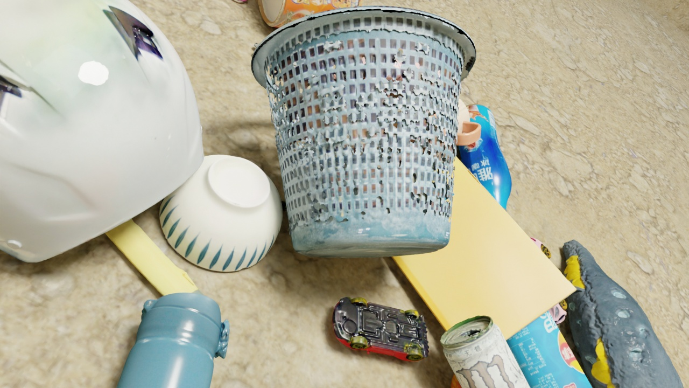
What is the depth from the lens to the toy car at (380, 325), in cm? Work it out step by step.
Opposite edges: (332, 318), (427, 340)
Actual span across the line of sight ~ 9.7 cm
Apparent span = sqrt((427 - 332)**2 + (340 - 318)**2) = 98 px
Focal length ~ 490 px
Distance from the camera = focal length * actual span / apparent span = 490 * 9.7 / 98 = 48.5 cm
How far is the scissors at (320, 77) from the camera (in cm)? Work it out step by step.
Opposite edges: (255, 74), (403, 52)
Actual span across the line of sight ~ 21.1 cm
Apparent span = sqrt((403 - 255)**2 + (74 - 52)**2) = 150 px
Distance from the camera = focal length * actual span / apparent span = 490 * 21.1 / 150 = 68.9 cm
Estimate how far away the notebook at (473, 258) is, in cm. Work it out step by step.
Opposite edges: (454, 159), (574, 291)
Actual span across the line of sight ~ 20.2 cm
Apparent span = sqrt((574 - 454)**2 + (291 - 159)**2) = 178 px
Distance from the camera = focal length * actual span / apparent span = 490 * 20.2 / 178 = 55.6 cm
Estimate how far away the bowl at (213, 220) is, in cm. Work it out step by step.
Opposite edges: (159, 212), (282, 212)
Actual span across the line of sight ~ 11.7 cm
Apparent span = 282 - 159 = 123 px
Distance from the camera = focal length * actual span / apparent span = 490 * 11.7 / 123 = 46.6 cm
